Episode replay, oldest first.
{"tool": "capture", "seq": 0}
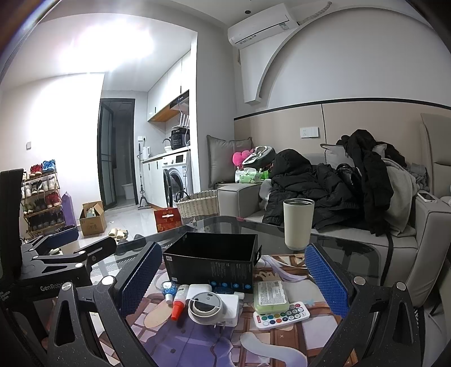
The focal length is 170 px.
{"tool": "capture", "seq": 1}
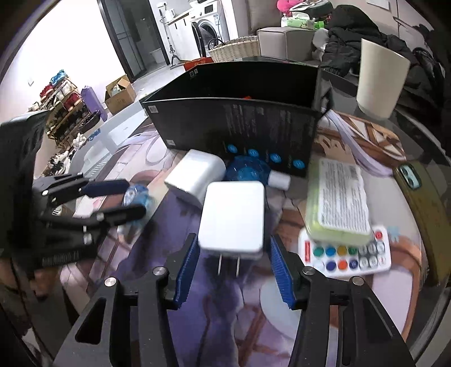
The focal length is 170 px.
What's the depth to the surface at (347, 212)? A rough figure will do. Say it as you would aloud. eleven centimetres
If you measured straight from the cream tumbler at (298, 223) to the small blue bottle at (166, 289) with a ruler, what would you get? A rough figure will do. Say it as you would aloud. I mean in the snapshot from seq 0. thirty-four centimetres
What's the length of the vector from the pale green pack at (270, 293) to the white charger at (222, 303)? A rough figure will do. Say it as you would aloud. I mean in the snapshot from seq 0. eight centimetres
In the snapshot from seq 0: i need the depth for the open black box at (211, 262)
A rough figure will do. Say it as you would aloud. twenty-eight centimetres
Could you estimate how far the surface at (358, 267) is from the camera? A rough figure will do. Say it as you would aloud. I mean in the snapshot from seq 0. thirty centimetres
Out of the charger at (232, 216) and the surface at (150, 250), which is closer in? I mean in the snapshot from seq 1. the charger at (232, 216)
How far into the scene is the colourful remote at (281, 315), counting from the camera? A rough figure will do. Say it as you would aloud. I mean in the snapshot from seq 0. twenty-one centimetres
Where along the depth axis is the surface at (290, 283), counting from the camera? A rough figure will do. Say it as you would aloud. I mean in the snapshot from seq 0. thirty centimetres
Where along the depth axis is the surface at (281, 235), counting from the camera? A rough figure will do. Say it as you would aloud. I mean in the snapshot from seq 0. fifty-five centimetres
